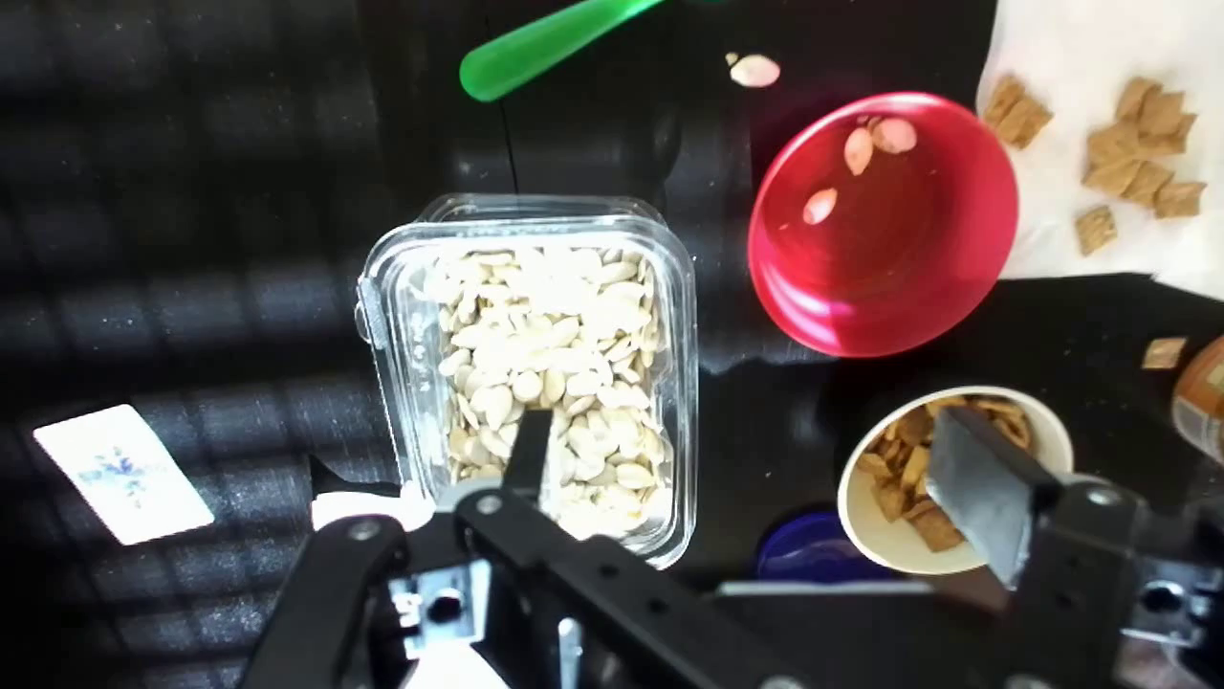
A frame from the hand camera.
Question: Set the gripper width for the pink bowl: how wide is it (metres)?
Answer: 0.122m

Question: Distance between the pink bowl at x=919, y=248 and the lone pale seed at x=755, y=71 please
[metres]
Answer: 0.124m

